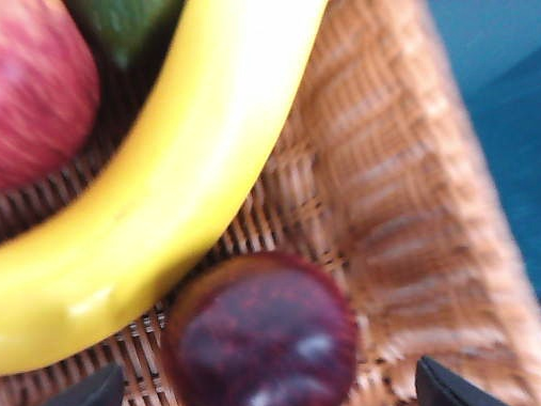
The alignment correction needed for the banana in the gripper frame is 1.4 in to the left and 1.4 in up.
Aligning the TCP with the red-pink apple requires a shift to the left.
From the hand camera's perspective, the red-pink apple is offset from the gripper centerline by 2.6 in up.
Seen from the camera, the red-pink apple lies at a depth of 4.9 in.
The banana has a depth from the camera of 5.7 in.
